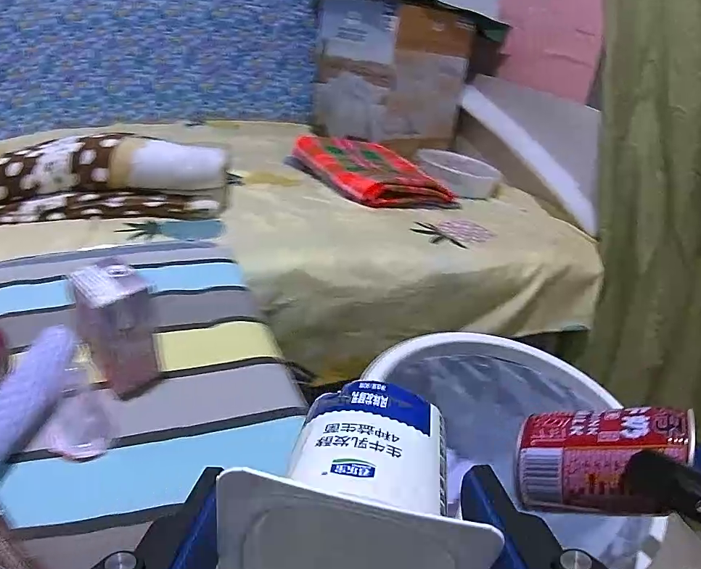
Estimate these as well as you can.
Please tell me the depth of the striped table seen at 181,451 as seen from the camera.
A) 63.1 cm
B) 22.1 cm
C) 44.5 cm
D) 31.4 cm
B
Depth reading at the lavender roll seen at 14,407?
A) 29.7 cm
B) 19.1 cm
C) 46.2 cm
B
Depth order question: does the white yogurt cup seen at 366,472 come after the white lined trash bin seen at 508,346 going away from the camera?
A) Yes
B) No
B
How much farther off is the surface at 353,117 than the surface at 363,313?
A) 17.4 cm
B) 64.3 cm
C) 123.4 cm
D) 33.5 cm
B
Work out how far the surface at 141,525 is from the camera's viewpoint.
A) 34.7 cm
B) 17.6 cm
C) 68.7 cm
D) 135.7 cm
B
